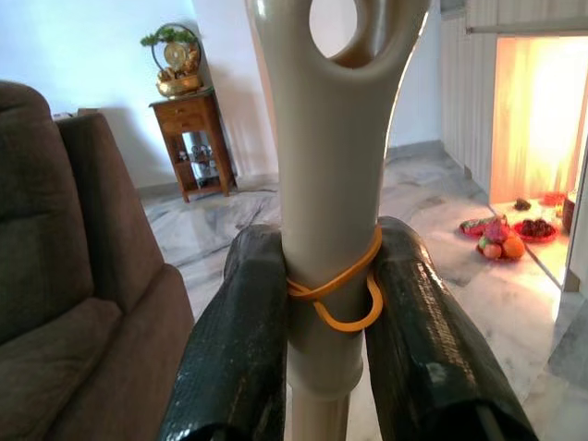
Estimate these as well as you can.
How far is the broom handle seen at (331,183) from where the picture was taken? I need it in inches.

Looks like 2.6 inches.

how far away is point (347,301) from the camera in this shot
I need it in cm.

Approximately 7.7 centimeters.

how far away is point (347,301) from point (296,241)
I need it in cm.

Looks like 1.6 centimeters.

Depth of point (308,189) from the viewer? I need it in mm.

About 68 millimeters.

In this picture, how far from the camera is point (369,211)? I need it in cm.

7.2 centimeters.

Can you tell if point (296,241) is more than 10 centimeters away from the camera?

no

